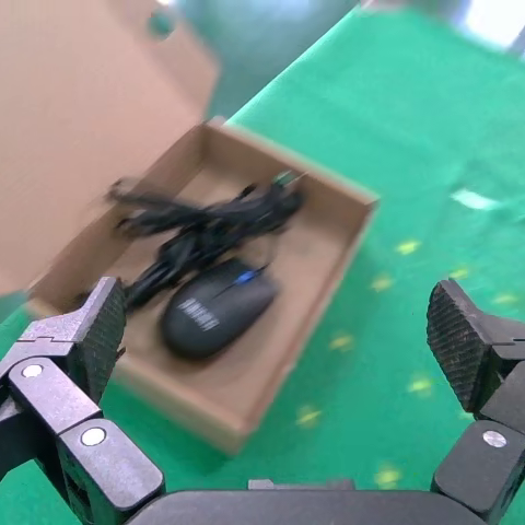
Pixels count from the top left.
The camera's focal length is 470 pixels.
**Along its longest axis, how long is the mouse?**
approx. 89 millimetres

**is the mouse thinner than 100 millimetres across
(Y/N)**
Y

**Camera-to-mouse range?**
approx. 346 millimetres

